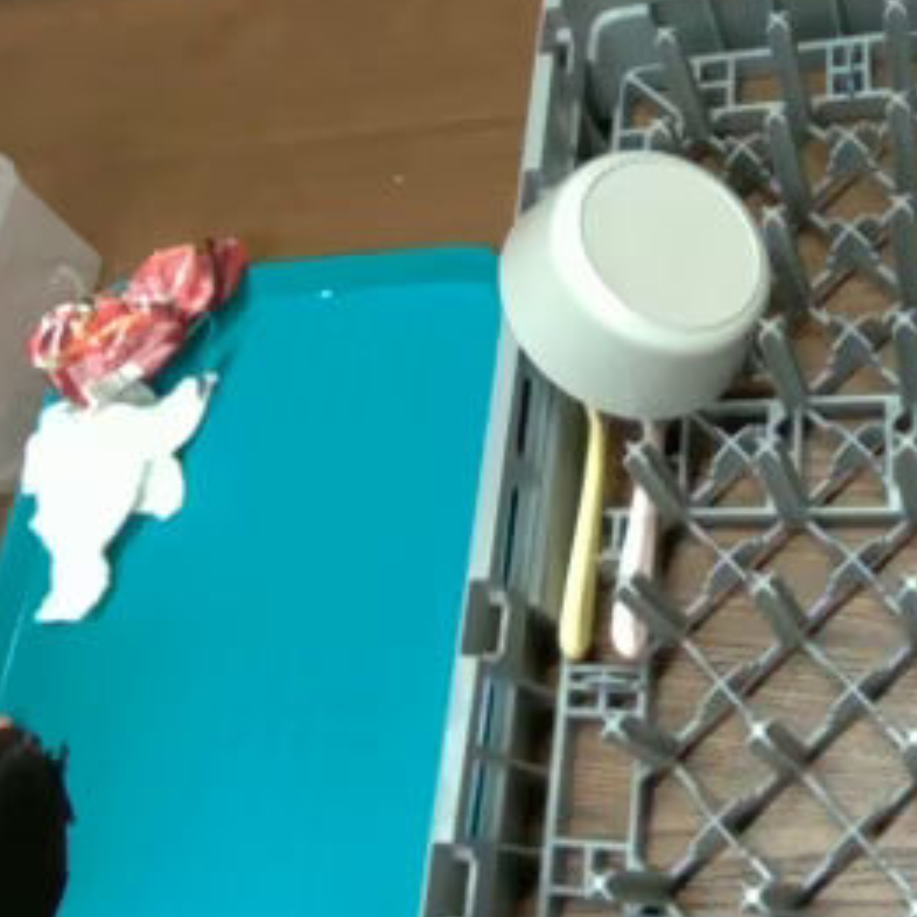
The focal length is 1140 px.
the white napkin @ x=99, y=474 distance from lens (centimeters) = 62
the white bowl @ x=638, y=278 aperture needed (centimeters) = 11
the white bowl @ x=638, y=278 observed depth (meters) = 0.45
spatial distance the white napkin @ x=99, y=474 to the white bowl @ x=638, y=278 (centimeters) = 35
